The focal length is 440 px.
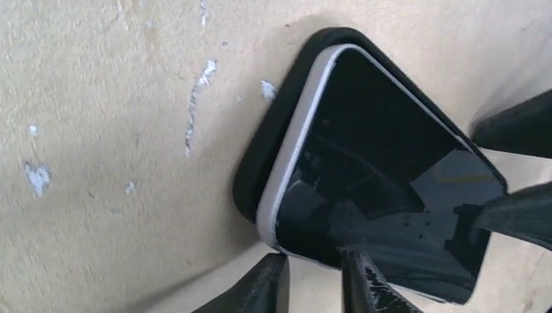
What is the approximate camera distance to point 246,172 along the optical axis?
151 millimetres

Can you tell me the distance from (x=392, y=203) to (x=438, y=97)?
58 mm

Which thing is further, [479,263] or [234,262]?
[479,263]

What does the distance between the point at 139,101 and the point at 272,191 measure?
0.048 metres

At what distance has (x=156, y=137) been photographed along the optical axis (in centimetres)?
13.6

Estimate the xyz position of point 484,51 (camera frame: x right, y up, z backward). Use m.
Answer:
(0.101, 0.052, -0.203)

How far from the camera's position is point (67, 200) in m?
0.128

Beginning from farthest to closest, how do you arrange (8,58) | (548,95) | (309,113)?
(548,95) > (309,113) > (8,58)

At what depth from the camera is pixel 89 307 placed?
136mm

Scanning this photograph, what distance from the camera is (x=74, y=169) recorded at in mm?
127

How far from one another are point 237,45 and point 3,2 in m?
0.058

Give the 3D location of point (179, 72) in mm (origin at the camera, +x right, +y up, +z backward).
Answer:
(-27, 24, -135)

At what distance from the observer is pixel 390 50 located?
0.568 ft

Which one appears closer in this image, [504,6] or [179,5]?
[179,5]

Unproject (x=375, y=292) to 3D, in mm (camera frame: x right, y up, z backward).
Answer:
(23, -32, -98)

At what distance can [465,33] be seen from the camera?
19.3 centimetres

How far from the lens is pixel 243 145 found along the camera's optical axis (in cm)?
15.0

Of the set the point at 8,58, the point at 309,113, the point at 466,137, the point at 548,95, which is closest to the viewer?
the point at 8,58

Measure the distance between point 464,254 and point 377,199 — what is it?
0.079m

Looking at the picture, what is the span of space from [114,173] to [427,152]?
0.119 m

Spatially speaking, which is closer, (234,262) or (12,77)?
(12,77)

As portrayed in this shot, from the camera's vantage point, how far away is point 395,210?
0.172 m
